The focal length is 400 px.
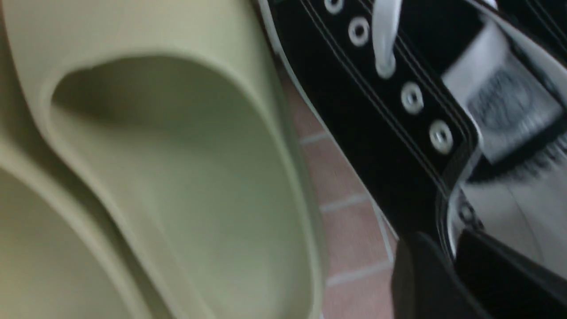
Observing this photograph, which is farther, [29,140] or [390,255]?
[390,255]

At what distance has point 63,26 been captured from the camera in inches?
6.27

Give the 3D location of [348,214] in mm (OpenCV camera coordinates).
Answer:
(36, 29, 230)

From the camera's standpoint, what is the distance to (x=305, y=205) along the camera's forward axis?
0.192 m

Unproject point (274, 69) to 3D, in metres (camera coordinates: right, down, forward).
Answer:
(-0.006, -0.052, 0.220)

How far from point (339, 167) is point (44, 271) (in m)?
0.172

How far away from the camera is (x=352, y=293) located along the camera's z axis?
230mm

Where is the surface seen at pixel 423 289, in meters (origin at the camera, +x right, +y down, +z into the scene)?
(0.031, 0.028, 0.089)

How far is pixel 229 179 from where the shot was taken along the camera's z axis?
213 mm

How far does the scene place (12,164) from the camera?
16.2 centimetres

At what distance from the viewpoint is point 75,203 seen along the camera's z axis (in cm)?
18.2

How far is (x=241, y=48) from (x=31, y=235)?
15.5 centimetres

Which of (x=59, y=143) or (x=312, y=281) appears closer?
(x=59, y=143)

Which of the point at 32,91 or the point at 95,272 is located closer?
the point at 32,91

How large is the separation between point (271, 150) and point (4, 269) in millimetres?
161

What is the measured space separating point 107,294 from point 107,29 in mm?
138

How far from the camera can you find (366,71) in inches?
7.18

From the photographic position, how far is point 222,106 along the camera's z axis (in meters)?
0.206

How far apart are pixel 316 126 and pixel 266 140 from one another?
0.047 metres

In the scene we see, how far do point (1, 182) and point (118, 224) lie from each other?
0.089 m

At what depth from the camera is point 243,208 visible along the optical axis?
0.213 m
